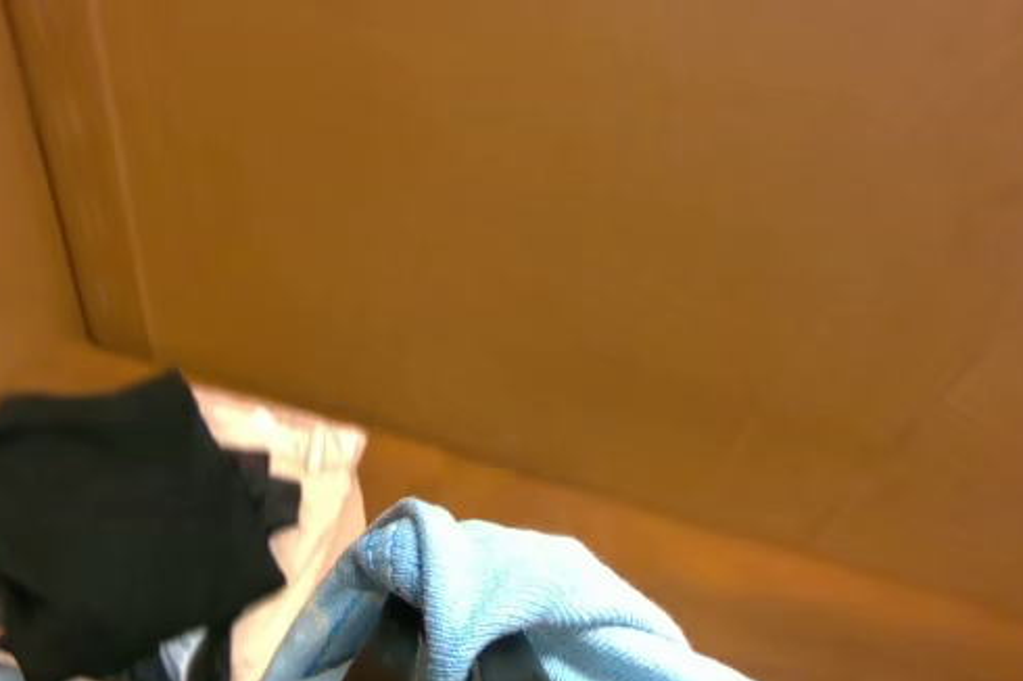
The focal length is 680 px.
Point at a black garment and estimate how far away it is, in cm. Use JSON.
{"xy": [117, 508], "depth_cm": 50.4}
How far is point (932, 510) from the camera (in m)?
0.71
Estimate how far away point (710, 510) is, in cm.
78.2
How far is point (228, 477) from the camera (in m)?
0.55
